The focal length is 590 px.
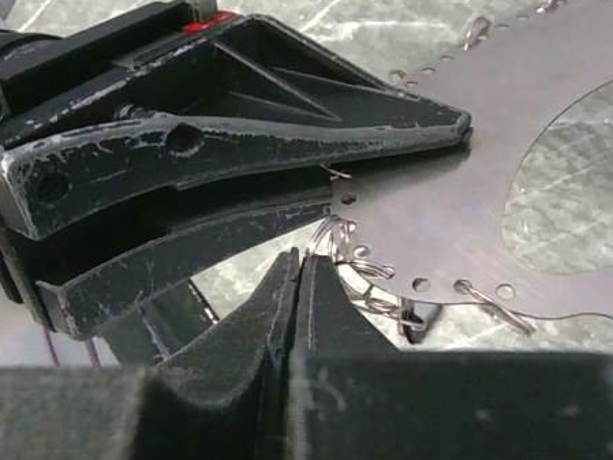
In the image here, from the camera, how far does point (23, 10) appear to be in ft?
2.254

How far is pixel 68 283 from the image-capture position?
15.4 centimetres

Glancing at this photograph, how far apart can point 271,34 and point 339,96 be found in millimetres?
33

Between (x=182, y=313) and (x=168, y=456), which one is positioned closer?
(x=168, y=456)

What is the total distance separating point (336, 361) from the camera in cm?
3.4

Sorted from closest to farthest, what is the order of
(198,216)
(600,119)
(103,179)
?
1. (103,179)
2. (198,216)
3. (600,119)

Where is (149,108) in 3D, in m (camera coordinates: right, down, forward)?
(-0.043, -0.033, 0.161)

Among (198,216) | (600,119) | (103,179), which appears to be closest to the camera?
(103,179)

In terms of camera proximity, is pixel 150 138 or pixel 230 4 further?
pixel 230 4

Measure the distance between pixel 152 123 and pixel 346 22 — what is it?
35.8 centimetres

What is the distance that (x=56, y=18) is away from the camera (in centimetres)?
65.5

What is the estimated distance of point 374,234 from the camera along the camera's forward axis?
0.544 feet

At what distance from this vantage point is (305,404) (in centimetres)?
3.3

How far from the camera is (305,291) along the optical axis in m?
0.112

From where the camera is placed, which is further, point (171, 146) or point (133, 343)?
point (133, 343)

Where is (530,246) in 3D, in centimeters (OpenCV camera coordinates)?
(15.2, 1.1, 39.7)

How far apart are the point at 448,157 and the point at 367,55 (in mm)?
307

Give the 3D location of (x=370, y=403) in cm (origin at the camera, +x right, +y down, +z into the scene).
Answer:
(0.4, 0.9, 3.3)

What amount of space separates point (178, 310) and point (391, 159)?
42.3cm

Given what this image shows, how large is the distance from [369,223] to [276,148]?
3.4 centimetres

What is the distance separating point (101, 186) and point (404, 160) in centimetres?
8.4

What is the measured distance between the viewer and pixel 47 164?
13.5cm

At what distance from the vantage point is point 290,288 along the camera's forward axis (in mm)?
114
